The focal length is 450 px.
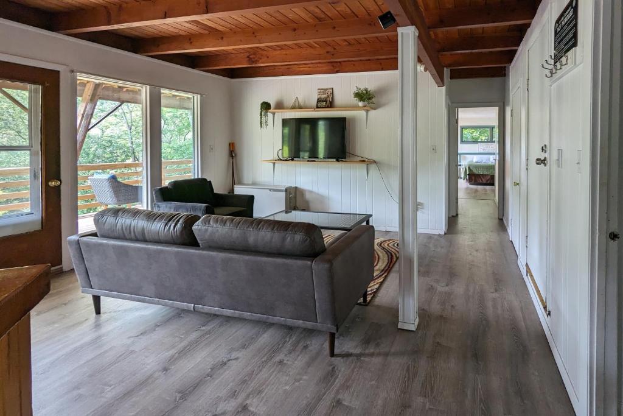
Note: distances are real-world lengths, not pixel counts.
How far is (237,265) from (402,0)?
1.84 metres

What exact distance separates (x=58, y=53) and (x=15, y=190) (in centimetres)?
140

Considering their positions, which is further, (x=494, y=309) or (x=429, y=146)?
(x=429, y=146)

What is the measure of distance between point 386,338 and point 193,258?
134 centimetres

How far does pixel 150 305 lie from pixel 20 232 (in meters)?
1.59

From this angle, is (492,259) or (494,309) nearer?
(494,309)

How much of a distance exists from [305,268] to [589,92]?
62.2 inches

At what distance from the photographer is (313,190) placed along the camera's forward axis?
280 inches

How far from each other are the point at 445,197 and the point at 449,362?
13.3 feet

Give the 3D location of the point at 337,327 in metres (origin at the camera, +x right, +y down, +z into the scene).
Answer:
(0.15, 0.69, 2.61)

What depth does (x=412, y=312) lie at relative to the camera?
3.03 metres

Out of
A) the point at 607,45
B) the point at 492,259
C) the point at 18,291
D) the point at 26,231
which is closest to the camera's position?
the point at 18,291

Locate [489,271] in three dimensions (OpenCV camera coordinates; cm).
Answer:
(175, 63, 444)

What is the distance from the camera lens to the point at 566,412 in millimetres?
2076

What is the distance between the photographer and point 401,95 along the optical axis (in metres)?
2.93

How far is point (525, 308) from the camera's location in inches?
134

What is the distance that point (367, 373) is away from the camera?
247cm

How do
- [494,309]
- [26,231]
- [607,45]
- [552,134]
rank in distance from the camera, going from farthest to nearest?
[26,231] → [494,309] → [552,134] → [607,45]

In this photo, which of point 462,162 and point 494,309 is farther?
point 462,162

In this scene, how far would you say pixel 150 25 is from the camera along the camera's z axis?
4.77 m

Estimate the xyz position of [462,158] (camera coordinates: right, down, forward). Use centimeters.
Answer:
(569, -186, 1703)

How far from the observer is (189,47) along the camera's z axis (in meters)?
5.18

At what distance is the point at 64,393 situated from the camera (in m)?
2.25
